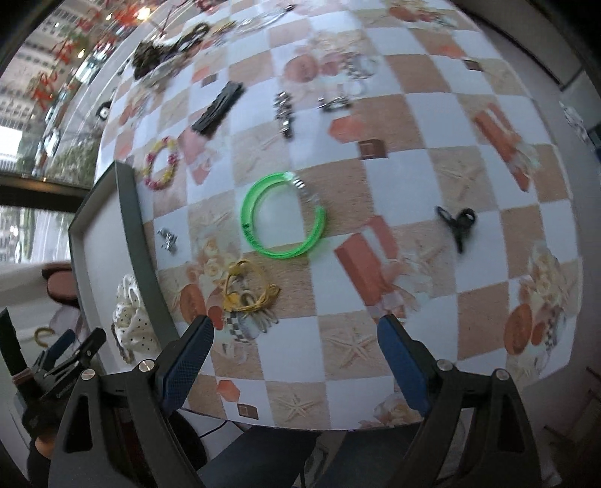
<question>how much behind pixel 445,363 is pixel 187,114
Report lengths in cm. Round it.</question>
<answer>18 cm.</answer>
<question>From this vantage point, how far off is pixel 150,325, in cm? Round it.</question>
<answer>22 cm.</answer>
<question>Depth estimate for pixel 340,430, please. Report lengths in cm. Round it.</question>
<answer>19 cm.</answer>
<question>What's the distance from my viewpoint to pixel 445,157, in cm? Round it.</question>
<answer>17 cm.</answer>
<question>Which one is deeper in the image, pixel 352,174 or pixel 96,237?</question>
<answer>Pixel 96,237.</answer>
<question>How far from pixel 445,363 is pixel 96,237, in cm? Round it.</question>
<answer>47 cm.</answer>
